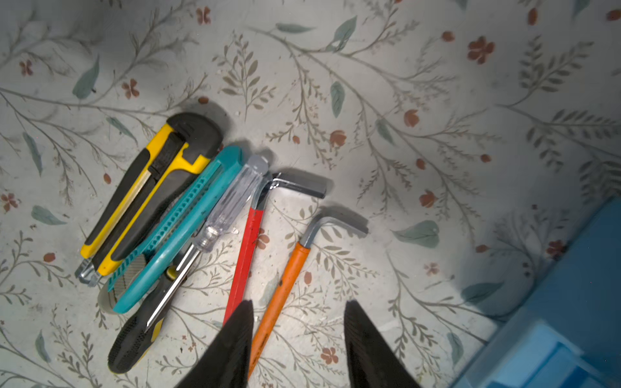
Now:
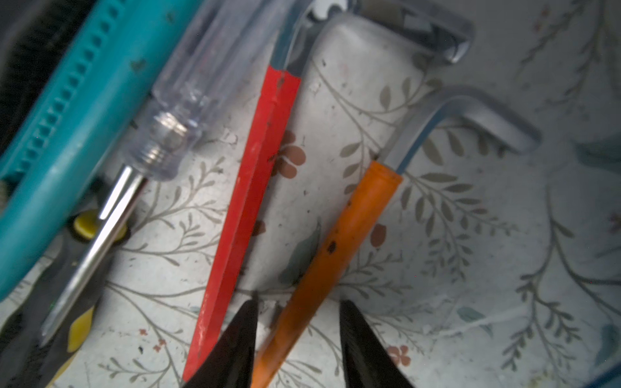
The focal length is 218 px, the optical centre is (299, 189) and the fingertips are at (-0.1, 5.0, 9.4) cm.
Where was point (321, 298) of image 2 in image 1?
[278, 314]
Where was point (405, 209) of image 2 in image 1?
[319, 263]
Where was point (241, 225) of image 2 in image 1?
[243, 270]
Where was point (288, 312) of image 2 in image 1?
[262, 320]
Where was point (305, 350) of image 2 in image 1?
[274, 350]
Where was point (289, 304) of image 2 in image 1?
[263, 316]
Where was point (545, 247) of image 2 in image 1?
[396, 283]
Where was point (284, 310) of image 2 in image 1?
[261, 321]
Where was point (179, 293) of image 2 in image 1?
[206, 312]
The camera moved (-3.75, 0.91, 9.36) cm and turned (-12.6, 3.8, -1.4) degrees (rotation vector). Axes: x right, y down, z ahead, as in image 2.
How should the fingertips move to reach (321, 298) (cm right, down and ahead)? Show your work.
In image 1: (278, 314)
Lens distortion: small
Corrected for the turn = (278, 314) rotated by (12.6, -3.8, 1.4) degrees = (264, 257)
Shift in x = 264 - 321 = -57 px
Pixels from centre = 264 - 299 = -35 px
Depth = (focal length * move right - pixels from centre * move ahead) / shift = (218 * (-3.75) - (-35) * 9.36) / (-57) = (-817.5 - (-327.6)) / (-57) = -489.9 / (-57) = 8.6 cm
Right of the camera: about 0.9 cm
Down from the camera: about 4.1 cm
From the fingertips = (right, down, depth) - fingertips = (0.9, 4.1, 8.6) - (-0.1, 5.0, 9.4) = (1.0, -0.9, -0.8) cm
Between the fingers? maybe
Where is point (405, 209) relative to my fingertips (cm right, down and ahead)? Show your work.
In image 1: (319, 263)
Lens distortion: small
Corrected for the turn = (319, 263) rotated by (12.6, -3.8, 1.4) degrees = (303, 213)
Shift in x = 303 - 405 = -102 px
Pixels from centre = 303 - 299 = 4 px
Depth = (focal length * move right - pixels from centre * move ahead) / shift = (218 * (-3.75) - 4 * 9.36) / (-102) = (-817.5 - 37.44) / (-102) = -854.94 / (-102) = 8.4 cm
Right of the camera = (x - centre x) * depth / focal length = (405 - 299) * 8.4 / 218 = 4.1 cm
Down from the camera = (y - centre y) * depth / focal length = (209 - 189) * 8.4 / 218 = 0.8 cm
From the fingertips = (right, down, depth) - fingertips = (4.1, 0.8, 8.4) - (-0.1, 5.0, 9.4) = (4.2, -4.2, -1.0) cm
Between the fingers? no
